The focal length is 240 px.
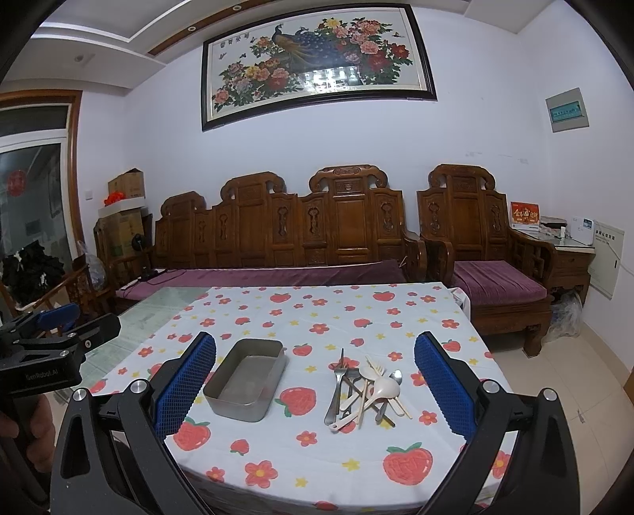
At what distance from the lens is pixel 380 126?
1403 millimetres

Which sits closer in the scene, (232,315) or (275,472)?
(275,472)

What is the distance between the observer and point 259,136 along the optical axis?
61.90 inches

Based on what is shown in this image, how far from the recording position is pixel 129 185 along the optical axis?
1705 mm

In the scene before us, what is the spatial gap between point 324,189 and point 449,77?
1.32 meters

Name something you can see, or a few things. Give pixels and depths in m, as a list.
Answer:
- empty rectangular metal tin (247,385): 0.476 m
- strawberry-print tablecloth (317,313): 0.770 m

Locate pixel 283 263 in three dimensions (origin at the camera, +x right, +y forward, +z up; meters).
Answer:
(-0.218, 1.658, 0.027)

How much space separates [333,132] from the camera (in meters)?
1.48

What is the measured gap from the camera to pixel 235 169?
5.518 ft

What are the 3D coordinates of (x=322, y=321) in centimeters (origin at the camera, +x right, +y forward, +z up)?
(2.1, 72.0, -16.3)

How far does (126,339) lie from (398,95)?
6.550 feet

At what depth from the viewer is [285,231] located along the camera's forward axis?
64.92 inches

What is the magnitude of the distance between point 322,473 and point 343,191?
1524mm

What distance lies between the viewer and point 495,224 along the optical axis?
1.32 m

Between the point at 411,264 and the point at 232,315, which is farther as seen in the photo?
the point at 411,264

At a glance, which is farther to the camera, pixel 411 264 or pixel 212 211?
pixel 212 211

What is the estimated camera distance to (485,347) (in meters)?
0.48

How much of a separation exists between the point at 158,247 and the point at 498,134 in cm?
295.8
